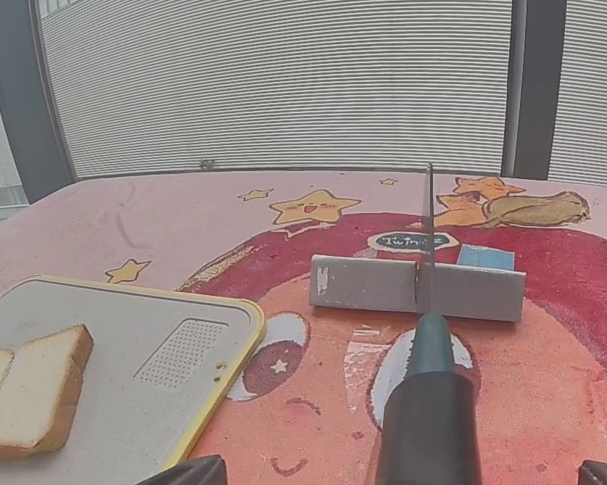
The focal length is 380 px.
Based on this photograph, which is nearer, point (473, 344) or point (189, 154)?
point (473, 344)

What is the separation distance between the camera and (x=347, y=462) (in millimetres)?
126

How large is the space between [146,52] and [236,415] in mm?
1110

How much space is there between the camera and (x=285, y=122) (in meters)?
0.934

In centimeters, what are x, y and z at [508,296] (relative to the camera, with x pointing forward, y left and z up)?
(17.2, -10.3, -2.7)

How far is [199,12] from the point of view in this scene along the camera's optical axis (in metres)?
0.888

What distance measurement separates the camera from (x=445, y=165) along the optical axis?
32.46 inches

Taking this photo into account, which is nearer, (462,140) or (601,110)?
(601,110)

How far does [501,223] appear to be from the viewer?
280 mm

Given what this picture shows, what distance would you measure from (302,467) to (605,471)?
0.342ft

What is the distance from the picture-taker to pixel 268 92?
0.915m

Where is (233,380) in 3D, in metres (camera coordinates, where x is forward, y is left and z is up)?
(0.175, 0.035, -0.064)

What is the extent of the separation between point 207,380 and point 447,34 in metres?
0.789

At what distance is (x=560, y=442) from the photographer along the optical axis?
109 mm

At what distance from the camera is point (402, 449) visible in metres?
0.068

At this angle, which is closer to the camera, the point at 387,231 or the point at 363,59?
the point at 387,231

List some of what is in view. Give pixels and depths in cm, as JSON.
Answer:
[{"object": "grey knife holder", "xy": [364, 287], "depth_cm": 20.3}]

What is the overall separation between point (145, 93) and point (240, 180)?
784 millimetres
